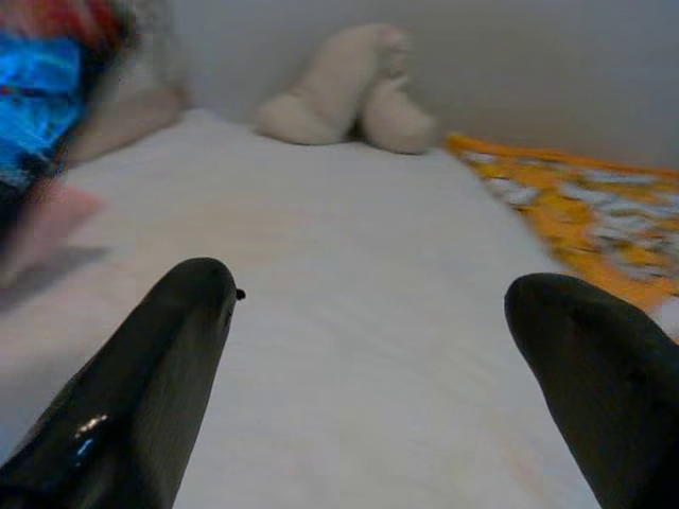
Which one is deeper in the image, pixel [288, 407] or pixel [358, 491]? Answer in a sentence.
Between pixel [358, 491] and pixel [288, 407], the object deeper in the scene is pixel [288, 407].
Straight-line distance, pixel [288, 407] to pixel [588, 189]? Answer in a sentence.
The distance separating pixel [288, 407] and pixel [588, 189] is roughly 93.9 cm.
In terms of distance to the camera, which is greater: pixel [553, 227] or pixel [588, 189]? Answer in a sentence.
Of pixel [553, 227] and pixel [588, 189], the one with the larger depth is pixel [588, 189].
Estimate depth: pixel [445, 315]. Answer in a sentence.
The distance between the lens and pixel [445, 315] is 48.4 cm.
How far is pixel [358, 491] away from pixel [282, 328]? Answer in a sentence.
The segment joining pixel [358, 491] and pixel [282, 328] has a length of 17.6 cm.
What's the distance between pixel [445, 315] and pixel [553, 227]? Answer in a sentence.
Going straight from pixel [445, 315] to pixel [553, 227] covers 38.5 cm.
